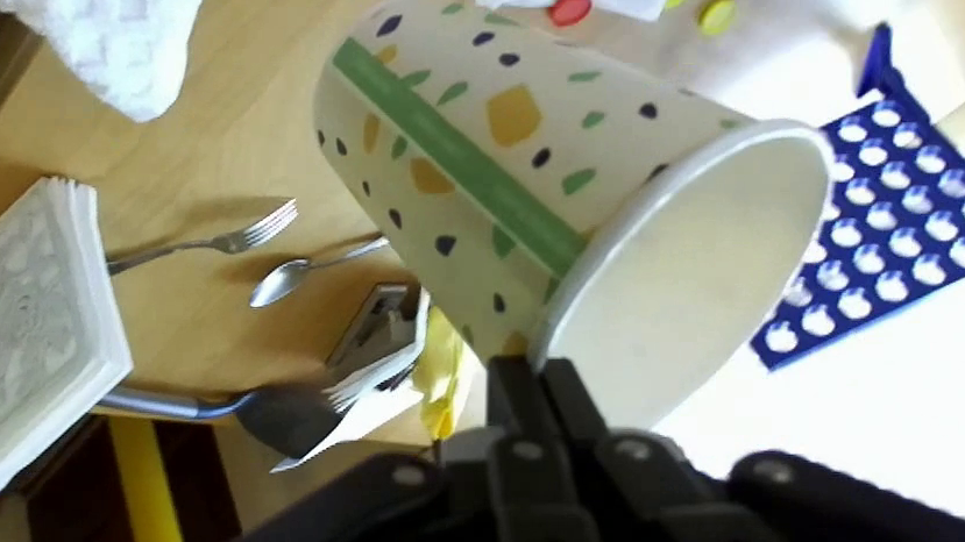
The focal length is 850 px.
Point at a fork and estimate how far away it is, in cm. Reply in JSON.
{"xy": [238, 241], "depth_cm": 73.3}
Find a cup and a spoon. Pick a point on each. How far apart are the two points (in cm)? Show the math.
Cup: at (595, 209), depth ~ 15.4 cm
Spoon: at (279, 282), depth ~ 79.1 cm
Gap in the image plane ~ 13.7 cm
Depth gap = 79.1 - 15.4 = 63.7 cm
Straight-line distance = sqrt(gap in the image plane**2 + depth gap**2) = sqrt(13.7**2 + 63.7**2) = 65.2 cm
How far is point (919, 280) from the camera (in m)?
0.736
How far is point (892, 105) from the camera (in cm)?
81.8
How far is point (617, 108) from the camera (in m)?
0.166
